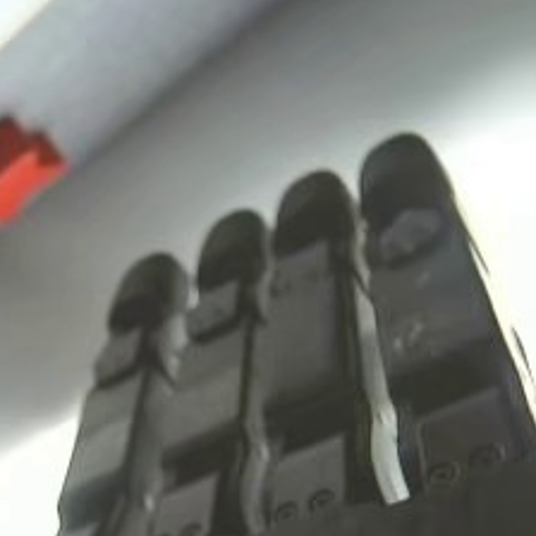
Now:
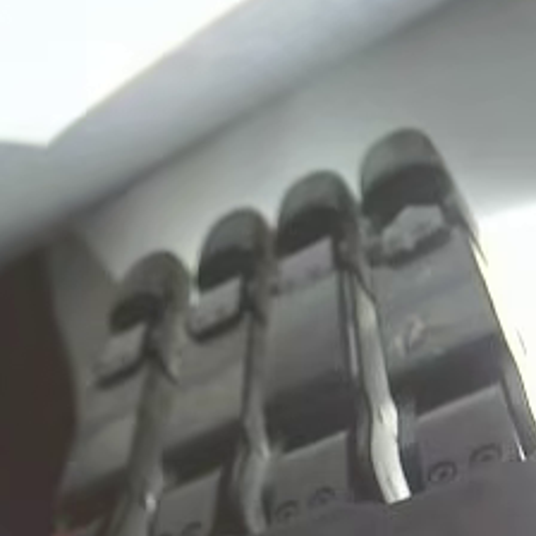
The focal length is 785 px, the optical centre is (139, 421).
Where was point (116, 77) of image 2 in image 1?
out of view
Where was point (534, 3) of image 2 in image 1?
[3, 277]
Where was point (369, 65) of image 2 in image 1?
out of view
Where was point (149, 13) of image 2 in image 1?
out of view
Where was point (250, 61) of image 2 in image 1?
out of view
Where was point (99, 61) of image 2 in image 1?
out of view
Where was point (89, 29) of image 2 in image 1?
out of view
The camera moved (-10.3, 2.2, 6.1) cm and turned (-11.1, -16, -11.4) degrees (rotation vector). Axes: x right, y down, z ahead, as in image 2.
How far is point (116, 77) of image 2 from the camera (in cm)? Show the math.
Same point in image 1: out of view, so can't triangulate
Depth ≈ 27.5 cm
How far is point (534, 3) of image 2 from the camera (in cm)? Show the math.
Same point in image 1: (3, 277)
Lens distortion: small
With the camera's turn undone = (3, 277) rotated by (11.1, 16, 11.4) degrees = (270, 109)
Parallax in x = 270 - 534 = -264 px
Pixels from centre = 270 - 139 = 131 px
Depth = (focal length * move right - pixels from centre * move ahead) / parallax = (785 * (-10.3) - 131 * 6.1) / (-264) = (-8085.5 - 799.1) / (-264) = -8884.6 / (-264) = 33.7 cm
